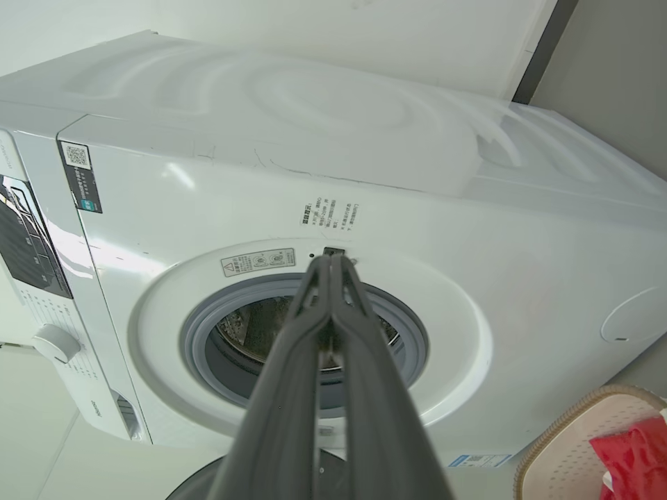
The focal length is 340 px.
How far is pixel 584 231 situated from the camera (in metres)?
0.326

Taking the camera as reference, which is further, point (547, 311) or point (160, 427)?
point (160, 427)

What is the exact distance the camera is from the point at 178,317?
41.6cm

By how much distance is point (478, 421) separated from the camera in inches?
22.36

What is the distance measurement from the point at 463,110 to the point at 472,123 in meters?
0.079

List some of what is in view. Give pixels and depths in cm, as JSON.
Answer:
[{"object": "clothes", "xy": [641, 458], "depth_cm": 38.6}]

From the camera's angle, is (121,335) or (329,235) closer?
(329,235)

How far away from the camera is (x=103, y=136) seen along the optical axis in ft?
0.875

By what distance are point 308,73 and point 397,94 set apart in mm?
156

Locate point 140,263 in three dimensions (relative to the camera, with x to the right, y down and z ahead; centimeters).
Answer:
(-19.4, 1.3, 33.7)

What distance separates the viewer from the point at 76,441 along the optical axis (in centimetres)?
102.6

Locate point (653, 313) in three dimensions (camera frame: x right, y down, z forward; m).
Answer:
(0.385, 0.077, 0.408)

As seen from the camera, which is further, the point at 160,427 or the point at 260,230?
the point at 160,427

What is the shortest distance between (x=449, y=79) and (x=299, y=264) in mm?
654

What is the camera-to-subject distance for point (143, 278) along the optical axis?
0.349 m

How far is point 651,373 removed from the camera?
471mm

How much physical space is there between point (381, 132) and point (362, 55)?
452mm

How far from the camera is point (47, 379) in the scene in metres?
1.159
